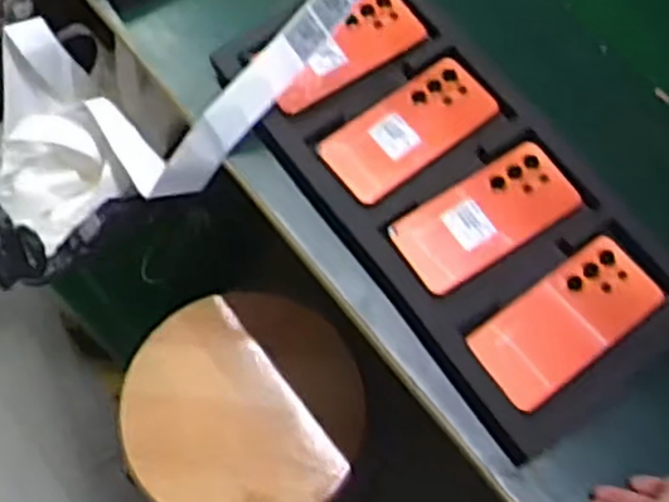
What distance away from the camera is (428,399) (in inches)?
29.43

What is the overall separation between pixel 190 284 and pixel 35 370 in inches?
17.91

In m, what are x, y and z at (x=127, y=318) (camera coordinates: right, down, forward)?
(-0.293, 0.095, 1.197)

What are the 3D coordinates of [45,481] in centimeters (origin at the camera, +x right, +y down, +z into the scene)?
(-47.4, 37.8, 139.2)

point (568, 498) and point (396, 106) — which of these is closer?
point (568, 498)

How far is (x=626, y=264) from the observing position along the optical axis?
0.770 metres

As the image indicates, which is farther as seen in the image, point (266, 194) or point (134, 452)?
point (134, 452)

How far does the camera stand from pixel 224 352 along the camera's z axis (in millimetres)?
1019

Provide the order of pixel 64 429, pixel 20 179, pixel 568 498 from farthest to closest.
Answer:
pixel 64 429 > pixel 20 179 > pixel 568 498

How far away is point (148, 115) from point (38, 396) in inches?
24.20

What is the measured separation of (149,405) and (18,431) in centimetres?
53.7

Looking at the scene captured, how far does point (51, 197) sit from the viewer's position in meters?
1.093

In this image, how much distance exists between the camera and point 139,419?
1004 mm

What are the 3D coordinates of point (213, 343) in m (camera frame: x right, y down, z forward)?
(-0.147, 0.112, 1.028)

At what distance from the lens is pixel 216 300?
1048 mm

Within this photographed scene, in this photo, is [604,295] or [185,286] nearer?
[604,295]

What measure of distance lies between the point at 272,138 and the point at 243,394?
34.2 cm

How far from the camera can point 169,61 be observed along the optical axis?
2.970ft

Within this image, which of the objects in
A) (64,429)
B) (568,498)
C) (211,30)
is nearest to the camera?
(568,498)

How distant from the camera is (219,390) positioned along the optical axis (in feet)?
3.297

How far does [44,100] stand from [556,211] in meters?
0.682

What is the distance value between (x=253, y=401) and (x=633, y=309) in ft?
1.480

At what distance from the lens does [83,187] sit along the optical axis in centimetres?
109.9
